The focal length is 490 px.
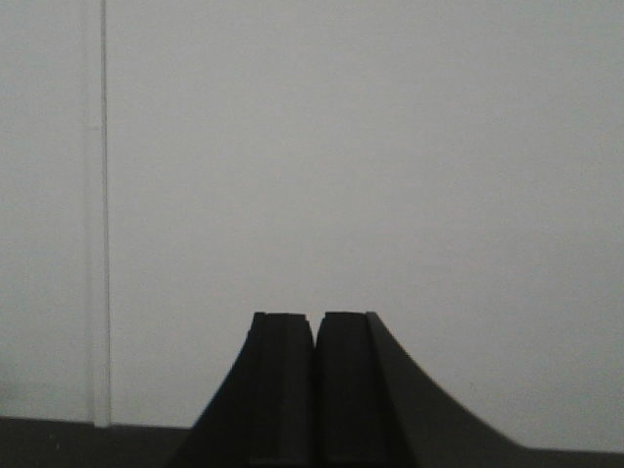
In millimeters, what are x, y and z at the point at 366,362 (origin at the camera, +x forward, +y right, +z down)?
(93, 10, 24)

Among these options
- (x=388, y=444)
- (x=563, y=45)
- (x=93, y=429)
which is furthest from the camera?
(x=93, y=429)

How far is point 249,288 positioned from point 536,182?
527mm

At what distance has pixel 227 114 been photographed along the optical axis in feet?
2.773

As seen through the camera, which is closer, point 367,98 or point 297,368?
point 297,368

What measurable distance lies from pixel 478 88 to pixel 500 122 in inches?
2.69

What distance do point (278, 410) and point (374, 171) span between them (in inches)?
30.74

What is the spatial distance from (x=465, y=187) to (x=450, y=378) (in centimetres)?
33.6

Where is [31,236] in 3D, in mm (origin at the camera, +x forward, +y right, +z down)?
(888, -506, 4)

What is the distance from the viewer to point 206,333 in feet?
2.918

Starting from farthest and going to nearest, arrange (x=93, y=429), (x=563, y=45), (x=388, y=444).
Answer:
(x=93, y=429), (x=563, y=45), (x=388, y=444)

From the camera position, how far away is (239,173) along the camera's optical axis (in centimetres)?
85.3

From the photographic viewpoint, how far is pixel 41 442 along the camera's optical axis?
0.841m

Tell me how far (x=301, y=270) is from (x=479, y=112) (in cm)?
40.8

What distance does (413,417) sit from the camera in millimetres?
72

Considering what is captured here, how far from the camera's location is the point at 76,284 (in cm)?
89.3

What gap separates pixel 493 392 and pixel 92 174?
0.805 m

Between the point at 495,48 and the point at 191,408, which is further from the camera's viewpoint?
the point at 191,408

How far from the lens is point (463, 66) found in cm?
81.7

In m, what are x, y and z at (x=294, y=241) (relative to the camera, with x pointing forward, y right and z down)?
(0.859, -0.031, 0.013)

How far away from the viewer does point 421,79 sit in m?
0.823

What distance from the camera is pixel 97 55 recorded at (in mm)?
847
